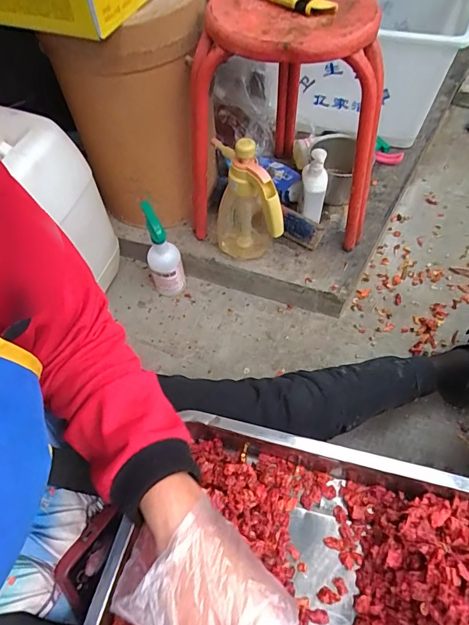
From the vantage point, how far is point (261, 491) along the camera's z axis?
0.407 metres

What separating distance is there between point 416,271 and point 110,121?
0.784 meters

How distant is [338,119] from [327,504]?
0.986 m

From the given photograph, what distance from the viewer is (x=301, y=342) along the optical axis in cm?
91.9

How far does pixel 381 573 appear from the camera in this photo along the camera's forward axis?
0.369m

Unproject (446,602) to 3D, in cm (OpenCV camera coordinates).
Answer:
(16.7, 22.9, 32.0)

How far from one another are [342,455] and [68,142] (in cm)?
67.1

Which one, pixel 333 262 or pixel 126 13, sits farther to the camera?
pixel 333 262

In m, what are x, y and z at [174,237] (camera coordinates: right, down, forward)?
(-0.144, -0.181, 0.982)

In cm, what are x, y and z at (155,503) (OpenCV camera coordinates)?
(-5.5, 13.4, 28.5)

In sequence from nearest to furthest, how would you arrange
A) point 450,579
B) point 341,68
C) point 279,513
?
point 450,579 < point 279,513 < point 341,68

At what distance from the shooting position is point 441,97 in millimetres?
1326

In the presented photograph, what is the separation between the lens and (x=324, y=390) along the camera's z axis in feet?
1.967

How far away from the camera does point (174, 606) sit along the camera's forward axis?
0.251m

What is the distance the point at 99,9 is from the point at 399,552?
2.469 feet

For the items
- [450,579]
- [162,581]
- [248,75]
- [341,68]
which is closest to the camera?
[162,581]

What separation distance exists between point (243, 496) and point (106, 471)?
0.495 ft

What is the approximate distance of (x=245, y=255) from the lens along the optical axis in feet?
3.039

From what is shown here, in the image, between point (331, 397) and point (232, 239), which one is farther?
point (232, 239)

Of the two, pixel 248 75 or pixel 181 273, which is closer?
pixel 181 273

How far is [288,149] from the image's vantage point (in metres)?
1.025

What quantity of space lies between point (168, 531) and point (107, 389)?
12.4cm

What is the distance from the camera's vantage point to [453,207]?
1.150 metres
